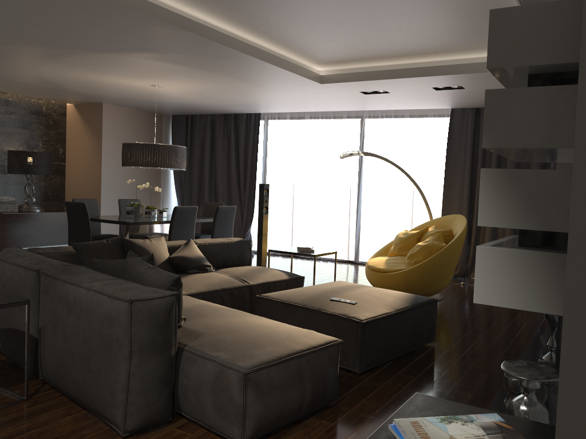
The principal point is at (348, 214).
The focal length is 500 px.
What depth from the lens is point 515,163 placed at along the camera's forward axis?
23.4ft

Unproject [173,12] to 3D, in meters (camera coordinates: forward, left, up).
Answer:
(4.04, 1.40, 1.62)

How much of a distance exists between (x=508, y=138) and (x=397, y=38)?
153 inches

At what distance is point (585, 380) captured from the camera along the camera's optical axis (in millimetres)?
715

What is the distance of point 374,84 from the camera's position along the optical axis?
5961 millimetres

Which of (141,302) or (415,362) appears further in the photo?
(415,362)

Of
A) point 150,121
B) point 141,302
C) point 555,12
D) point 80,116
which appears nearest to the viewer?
point 555,12

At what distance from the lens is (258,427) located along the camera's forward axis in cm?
239

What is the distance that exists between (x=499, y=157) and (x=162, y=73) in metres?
4.64

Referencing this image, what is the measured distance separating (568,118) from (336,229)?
25.1ft

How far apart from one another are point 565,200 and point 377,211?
23.8 feet

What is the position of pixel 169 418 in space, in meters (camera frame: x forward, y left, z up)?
(2.58, 0.92, -1.05)

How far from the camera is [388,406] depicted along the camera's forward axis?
9.56 ft

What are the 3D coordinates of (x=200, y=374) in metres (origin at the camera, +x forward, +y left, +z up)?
(2.50, 0.73, -0.80)

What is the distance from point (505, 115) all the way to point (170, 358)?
2107 millimetres

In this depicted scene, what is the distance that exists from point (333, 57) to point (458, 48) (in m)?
1.36

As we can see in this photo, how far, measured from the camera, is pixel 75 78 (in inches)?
250

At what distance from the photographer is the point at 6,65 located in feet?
19.0

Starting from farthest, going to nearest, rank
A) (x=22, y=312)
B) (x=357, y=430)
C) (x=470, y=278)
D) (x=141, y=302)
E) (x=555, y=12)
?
1. (x=470, y=278)
2. (x=22, y=312)
3. (x=357, y=430)
4. (x=141, y=302)
5. (x=555, y=12)

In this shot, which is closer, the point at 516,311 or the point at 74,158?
the point at 516,311

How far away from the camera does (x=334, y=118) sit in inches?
340

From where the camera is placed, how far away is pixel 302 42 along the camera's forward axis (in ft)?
16.5

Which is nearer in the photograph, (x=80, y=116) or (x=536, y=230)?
(x=536, y=230)
